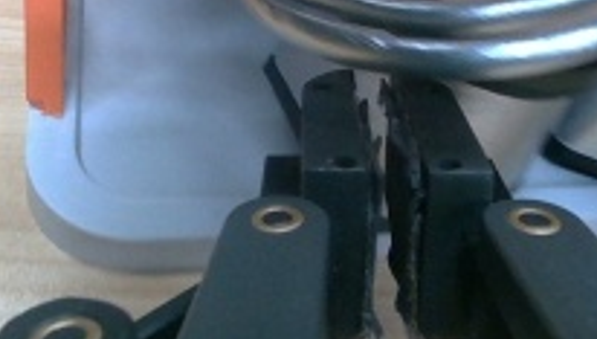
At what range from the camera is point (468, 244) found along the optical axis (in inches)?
3.21

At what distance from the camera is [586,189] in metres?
0.16

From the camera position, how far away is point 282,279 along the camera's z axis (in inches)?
2.59

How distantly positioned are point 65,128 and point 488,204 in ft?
0.29

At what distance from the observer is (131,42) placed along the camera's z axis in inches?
5.87

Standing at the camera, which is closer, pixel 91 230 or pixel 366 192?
pixel 366 192

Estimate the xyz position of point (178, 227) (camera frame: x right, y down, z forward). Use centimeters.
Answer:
(-2.3, 1.1, 12.4)

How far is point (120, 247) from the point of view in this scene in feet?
0.40

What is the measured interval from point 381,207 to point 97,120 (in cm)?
7.0

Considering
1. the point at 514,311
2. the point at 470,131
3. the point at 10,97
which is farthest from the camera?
the point at 10,97

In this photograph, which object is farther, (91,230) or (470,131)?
(91,230)

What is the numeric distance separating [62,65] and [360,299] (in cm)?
7.9

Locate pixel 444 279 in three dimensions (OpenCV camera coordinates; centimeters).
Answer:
(2.0, 1.5, 8.4)

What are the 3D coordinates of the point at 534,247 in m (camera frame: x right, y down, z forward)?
(0.027, 0.009, 0.070)

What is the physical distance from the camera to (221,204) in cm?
13.0

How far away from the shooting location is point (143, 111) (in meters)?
0.14

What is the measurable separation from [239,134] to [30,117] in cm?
4.3

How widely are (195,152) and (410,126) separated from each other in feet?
0.20

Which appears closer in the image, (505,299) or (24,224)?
(505,299)

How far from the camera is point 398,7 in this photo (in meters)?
0.07

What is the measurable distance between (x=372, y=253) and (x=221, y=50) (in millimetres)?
82

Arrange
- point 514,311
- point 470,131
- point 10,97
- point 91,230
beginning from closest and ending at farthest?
1. point 514,311
2. point 470,131
3. point 91,230
4. point 10,97

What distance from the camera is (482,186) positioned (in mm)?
80
